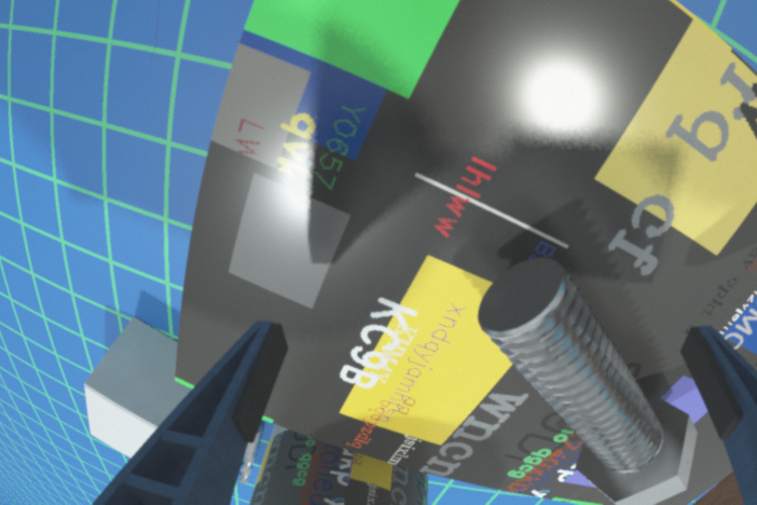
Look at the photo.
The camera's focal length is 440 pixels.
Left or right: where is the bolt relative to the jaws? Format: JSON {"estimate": "right"}
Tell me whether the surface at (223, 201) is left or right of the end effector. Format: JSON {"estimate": "left"}
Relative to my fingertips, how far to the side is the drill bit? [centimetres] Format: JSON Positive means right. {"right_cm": -10.3}
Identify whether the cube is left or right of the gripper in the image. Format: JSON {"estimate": "left"}
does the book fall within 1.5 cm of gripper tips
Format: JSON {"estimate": false}
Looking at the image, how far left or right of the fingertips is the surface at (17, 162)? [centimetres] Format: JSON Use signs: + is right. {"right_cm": -17.3}
